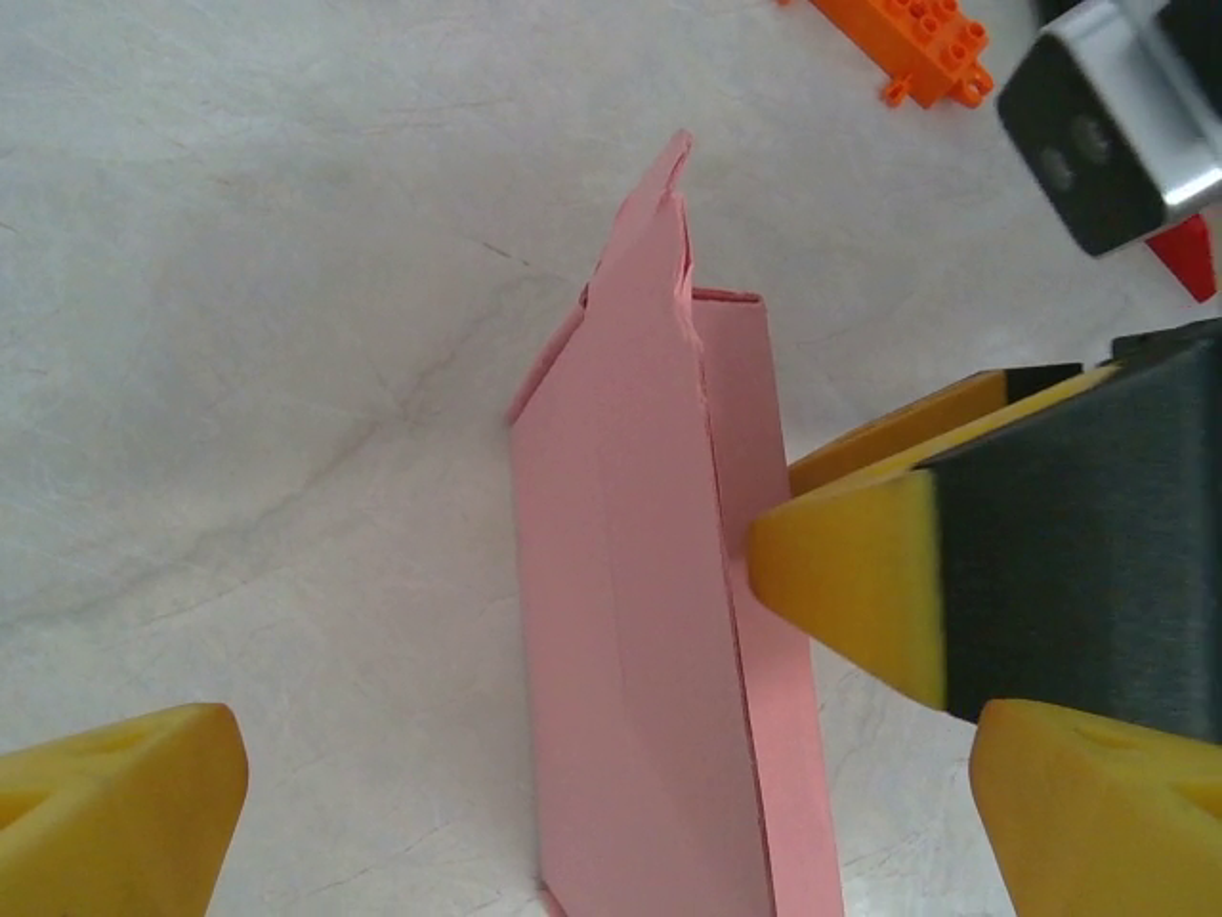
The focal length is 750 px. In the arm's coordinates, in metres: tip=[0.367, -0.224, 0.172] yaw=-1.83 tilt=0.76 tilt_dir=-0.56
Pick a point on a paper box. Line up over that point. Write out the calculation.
Paper box: pixel (650, 631)
Spot straight below the gripper: (475, 695)
Error right in the image ≈ 0.019 m
Error up in the image ≈ 0.015 m
Image right, in the arm's axes = (cos(yaw), sin(yaw)) = (cos(-1.83), sin(-1.83)) = (-0.256, -0.967)
Image up, in the arm's axes = (-sin(yaw), cos(yaw)) = (0.967, -0.256)
Move = error right × image right + error up × image up = 0.019 × (-0.256, -0.967) + 0.015 × (0.967, -0.256) = (0.010, -0.022) m
Target = tip + move = (0.367, -0.224) + (0.010, -0.022) = (0.377, -0.246) m
Length of the move = √(0.010² + (-0.022)²) = 0.024 m
Already lined up (within 0.02 m)? 0.024 ≥ 0.02, so no
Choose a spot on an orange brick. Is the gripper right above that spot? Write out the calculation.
Orange brick: pixel (913, 42)
Spot straight below the gripper: (475, 695)
Error right in the image ≈ 0.167 m
Error up in the image ≈ 0.256 m
Image right, in the arm's axes = (cos(yaw), sin(yaw)) = (cos(-1.83), sin(-1.83)) = (-0.256, -0.967)
Image up, in the arm's axes = (-sin(yaw), cos(yaw)) = (0.967, -0.256)
Move = error right × image right + error up × image up = 0.167 × (-0.256, -0.967) + 0.256 × (0.967, -0.256) = (0.205, -0.227) m
Target = tip + move = (0.367, -0.224) + (0.205, -0.227) = (0.572, -0.451) m
Length of the move = √(0.205² + (-0.227)²) = 0.306 m
Lined up (within 0.02 m)? 0.306 ≥ 0.02, so no
